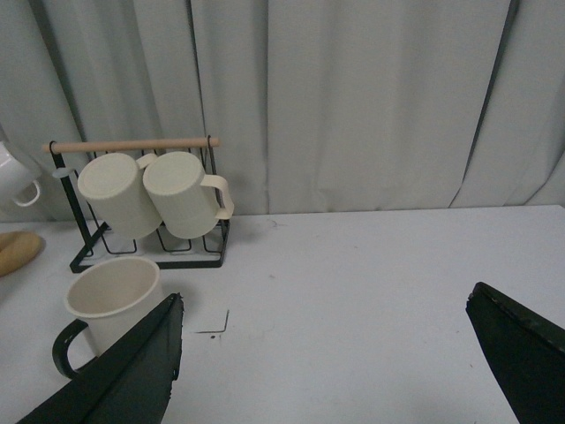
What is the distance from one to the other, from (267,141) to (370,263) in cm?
24.6

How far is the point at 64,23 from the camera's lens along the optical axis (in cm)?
45.4

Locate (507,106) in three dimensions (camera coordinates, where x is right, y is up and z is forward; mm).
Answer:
(339, 166, 527)

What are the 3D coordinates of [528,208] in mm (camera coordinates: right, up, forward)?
(462, 14, 657)

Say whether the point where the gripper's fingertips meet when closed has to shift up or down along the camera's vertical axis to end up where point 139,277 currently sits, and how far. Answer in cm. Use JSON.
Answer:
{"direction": "down", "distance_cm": 5.0}

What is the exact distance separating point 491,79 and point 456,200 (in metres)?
0.216

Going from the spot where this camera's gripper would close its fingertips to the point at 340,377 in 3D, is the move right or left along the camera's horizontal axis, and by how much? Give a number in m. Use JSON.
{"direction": "right", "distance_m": 0.052}

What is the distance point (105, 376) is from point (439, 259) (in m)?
0.540

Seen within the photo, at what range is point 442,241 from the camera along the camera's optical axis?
1.881 feet

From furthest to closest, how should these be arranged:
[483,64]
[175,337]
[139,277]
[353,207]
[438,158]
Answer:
1. [353,207]
2. [438,158]
3. [483,64]
4. [139,277]
5. [175,337]

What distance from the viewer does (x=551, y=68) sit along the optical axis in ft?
1.619

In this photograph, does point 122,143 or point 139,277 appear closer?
point 139,277

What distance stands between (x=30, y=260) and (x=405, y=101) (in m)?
0.631

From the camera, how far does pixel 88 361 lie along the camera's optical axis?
0.387 metres

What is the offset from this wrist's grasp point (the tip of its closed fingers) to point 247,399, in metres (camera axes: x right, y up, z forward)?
(-0.043, -0.159, 0.246)

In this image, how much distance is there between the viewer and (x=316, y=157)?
575 millimetres

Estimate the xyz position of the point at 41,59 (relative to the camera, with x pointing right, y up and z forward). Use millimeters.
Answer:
(-327, 211, 470)

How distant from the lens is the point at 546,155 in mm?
593

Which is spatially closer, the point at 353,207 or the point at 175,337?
the point at 175,337

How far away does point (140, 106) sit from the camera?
51.6 centimetres

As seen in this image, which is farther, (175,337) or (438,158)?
(438,158)

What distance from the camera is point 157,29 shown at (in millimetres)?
444

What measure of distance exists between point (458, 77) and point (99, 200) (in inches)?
20.20

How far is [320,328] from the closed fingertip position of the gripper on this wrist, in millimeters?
344

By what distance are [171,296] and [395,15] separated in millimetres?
494

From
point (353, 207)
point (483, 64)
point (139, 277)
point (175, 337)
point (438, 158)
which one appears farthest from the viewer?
point (353, 207)

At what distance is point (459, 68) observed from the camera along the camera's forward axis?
19.45 inches
